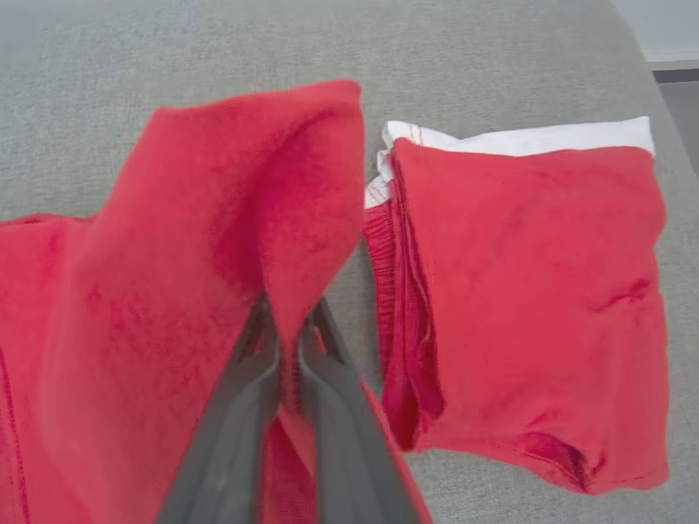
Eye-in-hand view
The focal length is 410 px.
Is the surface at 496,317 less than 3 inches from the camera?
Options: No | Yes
No
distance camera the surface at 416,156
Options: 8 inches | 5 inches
8 inches
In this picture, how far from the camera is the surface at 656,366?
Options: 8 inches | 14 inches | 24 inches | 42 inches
8 inches
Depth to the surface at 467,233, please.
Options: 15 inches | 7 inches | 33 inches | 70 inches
7 inches
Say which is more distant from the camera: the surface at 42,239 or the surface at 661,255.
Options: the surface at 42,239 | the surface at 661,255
the surface at 661,255
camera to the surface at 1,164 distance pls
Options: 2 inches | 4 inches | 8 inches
8 inches
